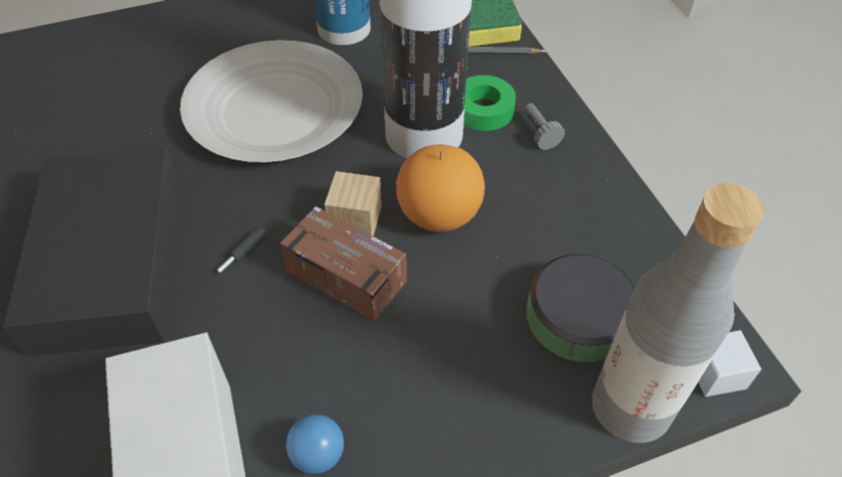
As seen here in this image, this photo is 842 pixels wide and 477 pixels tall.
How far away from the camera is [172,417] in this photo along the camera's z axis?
1.551ft

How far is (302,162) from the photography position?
721mm

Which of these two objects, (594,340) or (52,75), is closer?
(594,340)

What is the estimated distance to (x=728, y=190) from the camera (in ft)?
1.29

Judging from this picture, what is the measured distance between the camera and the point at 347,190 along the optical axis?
25.49 inches

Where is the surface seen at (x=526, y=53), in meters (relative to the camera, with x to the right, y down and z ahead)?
(0.115, -0.201, 0.820)

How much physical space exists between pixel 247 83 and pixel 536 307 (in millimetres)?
399

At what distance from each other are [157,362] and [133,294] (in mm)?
96

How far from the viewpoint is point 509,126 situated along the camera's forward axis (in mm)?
753

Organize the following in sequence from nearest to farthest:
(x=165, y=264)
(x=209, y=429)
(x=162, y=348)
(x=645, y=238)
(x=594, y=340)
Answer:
(x=209, y=429) < (x=162, y=348) < (x=594, y=340) < (x=165, y=264) < (x=645, y=238)

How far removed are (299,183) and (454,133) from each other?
0.15 metres

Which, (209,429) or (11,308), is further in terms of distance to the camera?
(11,308)

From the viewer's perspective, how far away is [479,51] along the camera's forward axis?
819mm

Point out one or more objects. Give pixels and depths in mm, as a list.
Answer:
- box [345,262]: 599 mm
- cube [355,200]: 641 mm

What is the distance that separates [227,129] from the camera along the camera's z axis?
0.74 m

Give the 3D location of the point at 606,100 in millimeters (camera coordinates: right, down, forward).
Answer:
(530, -394, 2161)

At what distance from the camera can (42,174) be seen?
648mm

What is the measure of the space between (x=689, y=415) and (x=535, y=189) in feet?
0.80
